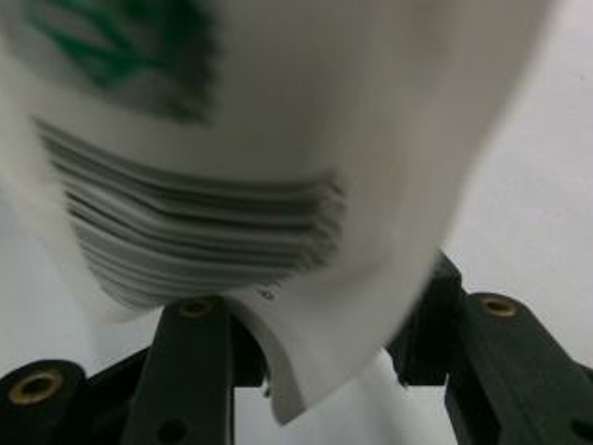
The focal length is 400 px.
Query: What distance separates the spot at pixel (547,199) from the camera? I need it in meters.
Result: 0.150 meters
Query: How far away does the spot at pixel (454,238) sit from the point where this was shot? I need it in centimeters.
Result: 14.4 centimeters
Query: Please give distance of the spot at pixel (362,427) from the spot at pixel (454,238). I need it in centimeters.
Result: 7.2 centimeters
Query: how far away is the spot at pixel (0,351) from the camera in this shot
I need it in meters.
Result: 0.138 meters
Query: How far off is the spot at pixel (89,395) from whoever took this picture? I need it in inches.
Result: 2.4 inches
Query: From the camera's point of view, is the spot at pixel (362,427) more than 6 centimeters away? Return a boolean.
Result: true
